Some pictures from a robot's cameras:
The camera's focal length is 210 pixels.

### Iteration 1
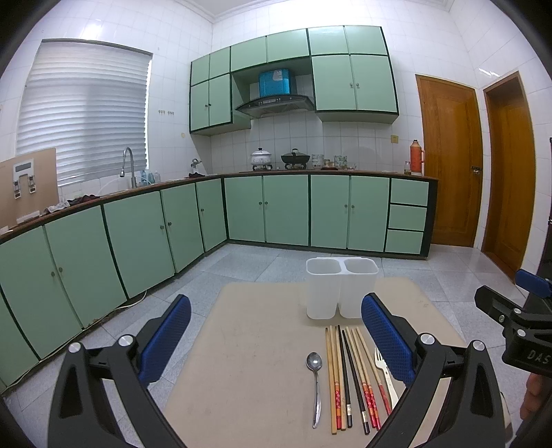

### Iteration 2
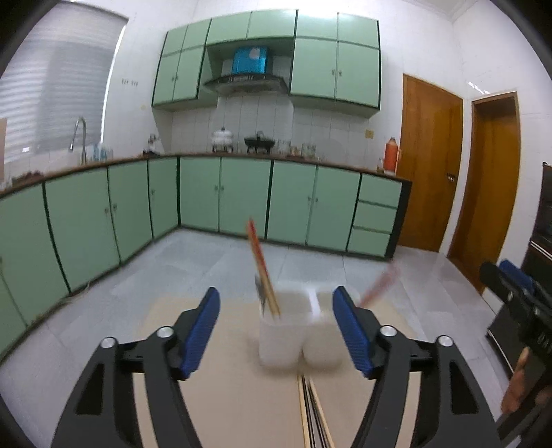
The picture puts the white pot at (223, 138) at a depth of 1863 mm.
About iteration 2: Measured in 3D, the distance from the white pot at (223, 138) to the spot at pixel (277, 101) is 714 mm.
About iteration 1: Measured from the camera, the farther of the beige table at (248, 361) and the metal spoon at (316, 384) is the beige table.
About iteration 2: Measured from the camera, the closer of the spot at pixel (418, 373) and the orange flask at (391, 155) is the spot at pixel (418, 373).
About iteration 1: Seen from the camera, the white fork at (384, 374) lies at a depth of 270 mm.
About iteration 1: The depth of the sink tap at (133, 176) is 1521 mm.
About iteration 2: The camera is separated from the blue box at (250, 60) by 1541 mm.
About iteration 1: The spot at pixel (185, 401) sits 238 mm from the camera.
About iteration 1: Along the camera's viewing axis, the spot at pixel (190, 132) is 2244 mm out.
